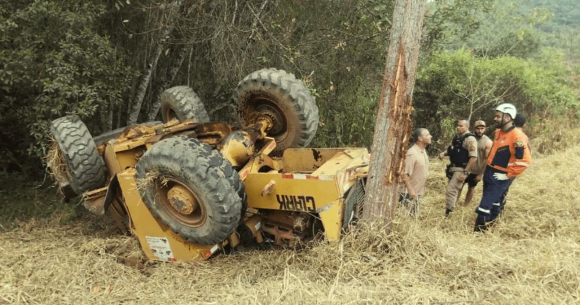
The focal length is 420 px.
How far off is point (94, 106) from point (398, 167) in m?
4.07

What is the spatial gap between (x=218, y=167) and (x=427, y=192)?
16.3ft

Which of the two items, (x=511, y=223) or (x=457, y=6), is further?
(x=457, y=6)

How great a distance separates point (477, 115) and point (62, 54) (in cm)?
1110

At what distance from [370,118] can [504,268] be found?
6833 mm

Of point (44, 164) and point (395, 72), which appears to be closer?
point (395, 72)

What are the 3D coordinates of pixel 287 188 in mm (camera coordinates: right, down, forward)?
(-25, 347, 4051)

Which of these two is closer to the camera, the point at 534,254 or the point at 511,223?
the point at 534,254

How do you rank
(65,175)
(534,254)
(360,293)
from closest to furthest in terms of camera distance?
(360,293) < (534,254) < (65,175)

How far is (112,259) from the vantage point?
4441mm

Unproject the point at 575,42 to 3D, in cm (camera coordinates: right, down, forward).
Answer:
(2335, -896, 3431)

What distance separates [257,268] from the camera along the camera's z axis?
13.3ft

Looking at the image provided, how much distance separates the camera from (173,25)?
22.9 ft

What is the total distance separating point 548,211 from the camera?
5535mm

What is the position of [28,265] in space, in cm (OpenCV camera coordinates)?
(-261, 113, 419)

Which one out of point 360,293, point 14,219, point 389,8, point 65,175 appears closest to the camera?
point 360,293

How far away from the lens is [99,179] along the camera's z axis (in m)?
4.85

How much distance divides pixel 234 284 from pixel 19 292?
1793 millimetres

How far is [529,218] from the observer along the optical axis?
5258 millimetres

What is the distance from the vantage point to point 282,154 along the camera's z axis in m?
5.28

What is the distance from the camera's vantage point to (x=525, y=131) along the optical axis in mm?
12609

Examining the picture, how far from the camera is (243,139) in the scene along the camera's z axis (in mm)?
4766

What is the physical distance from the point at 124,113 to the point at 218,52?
2414mm
